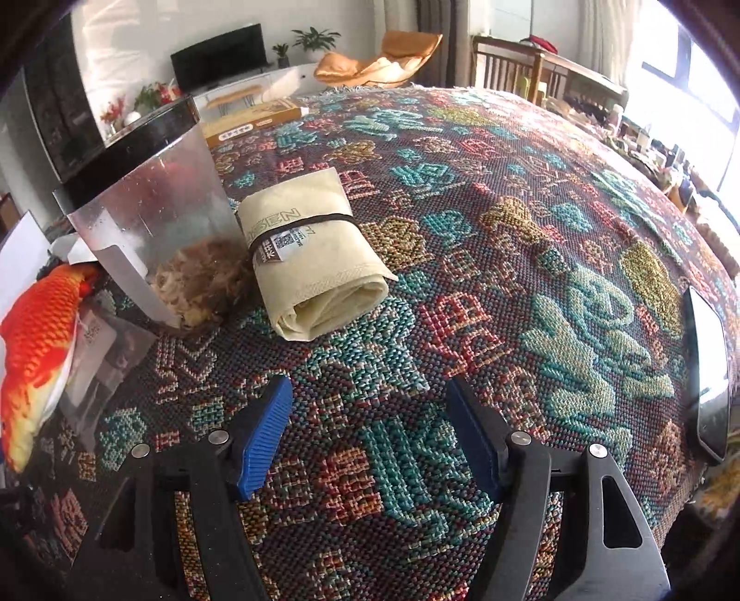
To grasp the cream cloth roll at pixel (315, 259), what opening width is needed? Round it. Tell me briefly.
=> It's about 6 centimeters across.
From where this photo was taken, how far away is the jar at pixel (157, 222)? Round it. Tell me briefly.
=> Roughly 10 centimeters from the viewpoint.
